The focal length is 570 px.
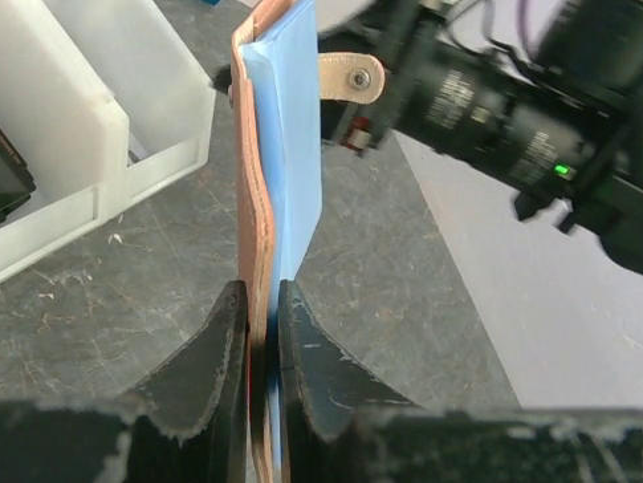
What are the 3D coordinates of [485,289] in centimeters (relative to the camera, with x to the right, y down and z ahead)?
(24.2, 7.1, 87.8)

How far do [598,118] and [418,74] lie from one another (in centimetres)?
9.7

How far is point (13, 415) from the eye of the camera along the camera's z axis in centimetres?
3.2

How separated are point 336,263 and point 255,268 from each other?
488 mm

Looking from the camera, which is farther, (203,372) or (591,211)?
(591,211)

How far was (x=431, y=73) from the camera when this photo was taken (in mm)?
300

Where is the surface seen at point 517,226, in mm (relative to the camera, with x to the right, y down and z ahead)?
(282, -23, 857)

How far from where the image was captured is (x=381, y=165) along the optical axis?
0.826m

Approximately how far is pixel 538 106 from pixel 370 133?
0.089 metres

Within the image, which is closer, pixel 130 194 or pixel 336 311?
pixel 130 194

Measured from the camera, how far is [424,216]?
0.858m

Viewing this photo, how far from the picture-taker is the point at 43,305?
1.057ft

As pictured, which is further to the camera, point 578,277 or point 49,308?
point 578,277

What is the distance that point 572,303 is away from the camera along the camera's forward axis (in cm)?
80.8

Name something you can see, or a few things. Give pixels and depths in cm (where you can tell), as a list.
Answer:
- pale blue card (301,130)
- brown card holder (260,190): 11.4 cm

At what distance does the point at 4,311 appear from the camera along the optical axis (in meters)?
0.302

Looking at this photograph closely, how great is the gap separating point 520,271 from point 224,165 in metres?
0.507

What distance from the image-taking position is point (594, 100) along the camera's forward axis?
0.293m
